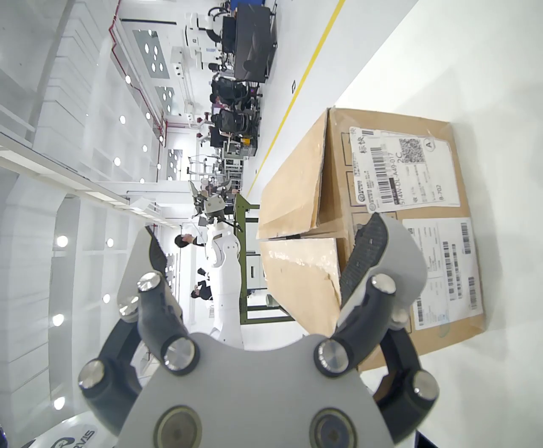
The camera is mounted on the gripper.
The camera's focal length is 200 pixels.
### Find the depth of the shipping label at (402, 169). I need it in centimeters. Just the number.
18.8

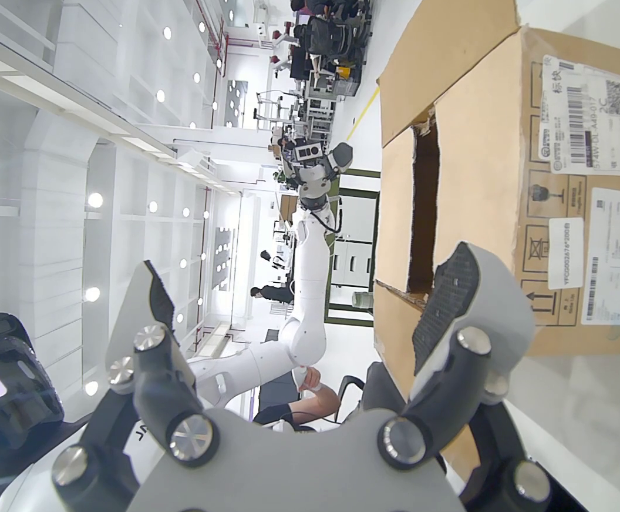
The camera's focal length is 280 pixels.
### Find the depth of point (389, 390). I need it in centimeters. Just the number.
83.4

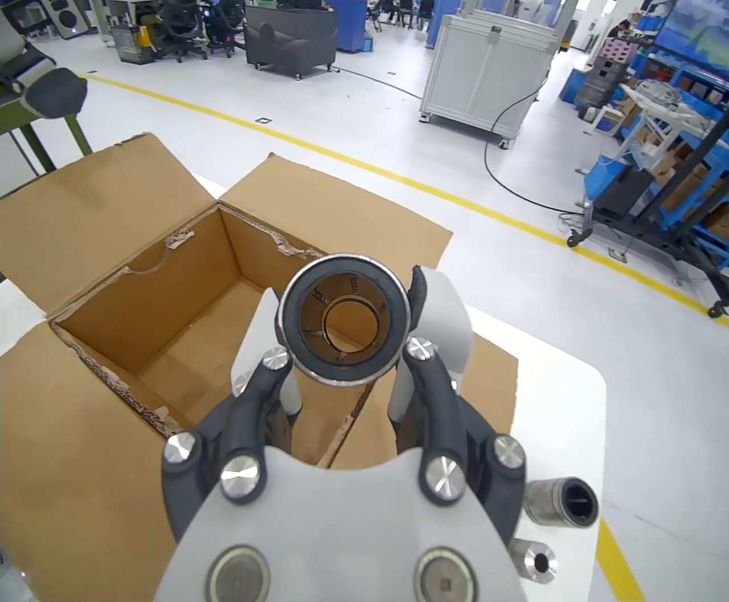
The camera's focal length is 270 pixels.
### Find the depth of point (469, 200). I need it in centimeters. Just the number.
189.2

